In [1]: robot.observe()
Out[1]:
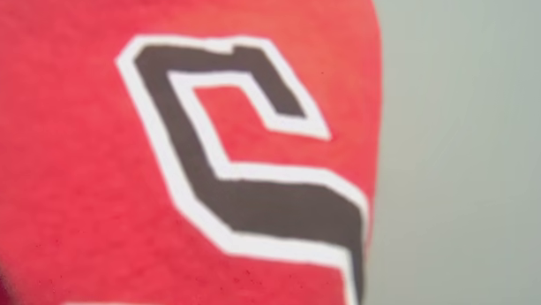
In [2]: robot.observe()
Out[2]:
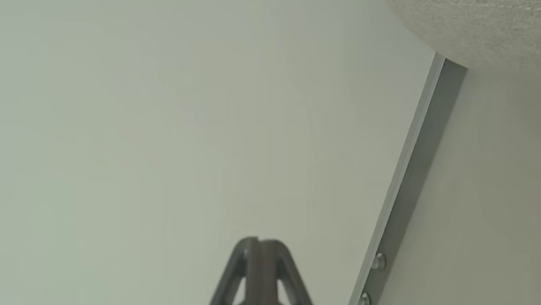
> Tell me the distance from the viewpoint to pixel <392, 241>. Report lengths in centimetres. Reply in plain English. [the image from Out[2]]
The camera sees pixel <392, 241> at a depth of 89cm.
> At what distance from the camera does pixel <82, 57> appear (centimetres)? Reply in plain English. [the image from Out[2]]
The depth at pixel <82, 57> is 61cm.
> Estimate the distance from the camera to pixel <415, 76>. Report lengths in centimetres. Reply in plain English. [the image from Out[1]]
The photo places pixel <415, 76> at a depth of 57cm.
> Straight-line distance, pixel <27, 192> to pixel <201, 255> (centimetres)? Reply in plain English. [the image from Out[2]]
Measured point to point, pixel <27, 192> and pixel <201, 255> are 30cm apart.
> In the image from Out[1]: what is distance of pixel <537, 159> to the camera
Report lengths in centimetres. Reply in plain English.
Pixel <537, 159> appears at a camera distance of 53cm.
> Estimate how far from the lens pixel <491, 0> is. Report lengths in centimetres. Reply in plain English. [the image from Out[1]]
The photo places pixel <491, 0> at a depth of 53cm.
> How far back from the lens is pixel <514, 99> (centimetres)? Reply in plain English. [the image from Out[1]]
Pixel <514, 99> is at a depth of 54cm.
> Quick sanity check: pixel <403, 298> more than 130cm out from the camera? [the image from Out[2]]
No.
